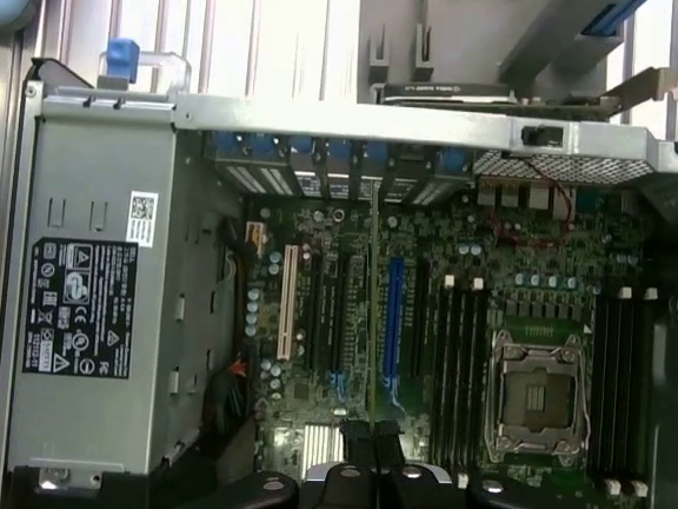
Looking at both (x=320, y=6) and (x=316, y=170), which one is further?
(x=320, y=6)

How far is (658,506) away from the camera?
1.121 feet

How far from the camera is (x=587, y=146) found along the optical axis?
0.215m

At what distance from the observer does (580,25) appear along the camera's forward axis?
0.295 metres

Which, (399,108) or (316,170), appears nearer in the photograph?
(399,108)

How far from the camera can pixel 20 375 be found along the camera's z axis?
0.216 m

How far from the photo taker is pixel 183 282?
0.247m

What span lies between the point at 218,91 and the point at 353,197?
0.493ft

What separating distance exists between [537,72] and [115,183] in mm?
323

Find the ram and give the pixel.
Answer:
[374,306]

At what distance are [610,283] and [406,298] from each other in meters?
0.162

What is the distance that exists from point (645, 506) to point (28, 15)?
0.630 meters

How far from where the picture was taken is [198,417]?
0.935 feet

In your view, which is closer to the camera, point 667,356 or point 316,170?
point 316,170

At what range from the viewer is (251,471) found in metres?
0.326

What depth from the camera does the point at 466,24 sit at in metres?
0.385

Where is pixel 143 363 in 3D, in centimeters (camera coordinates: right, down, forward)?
(-9.2, 5.1, 21.7)

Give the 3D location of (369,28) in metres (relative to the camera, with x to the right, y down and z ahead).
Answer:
(0.025, -0.188, 0.387)
